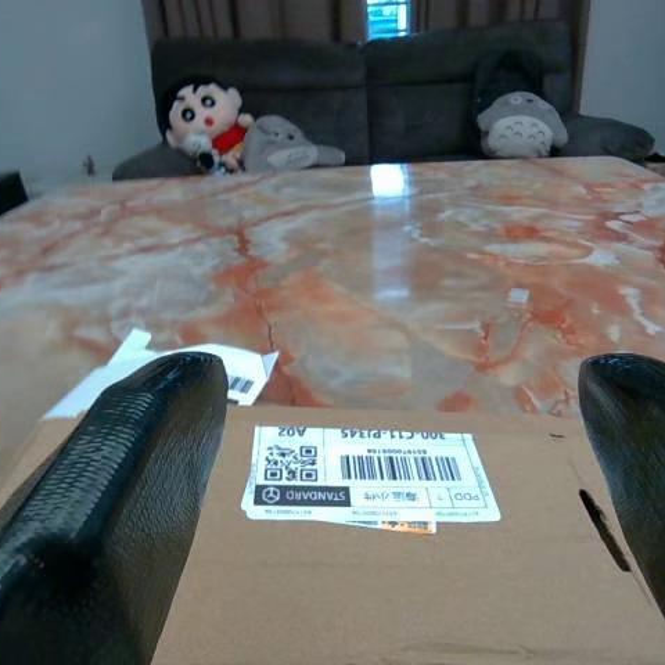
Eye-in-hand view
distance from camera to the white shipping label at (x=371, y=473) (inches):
8.8
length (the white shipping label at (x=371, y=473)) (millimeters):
96
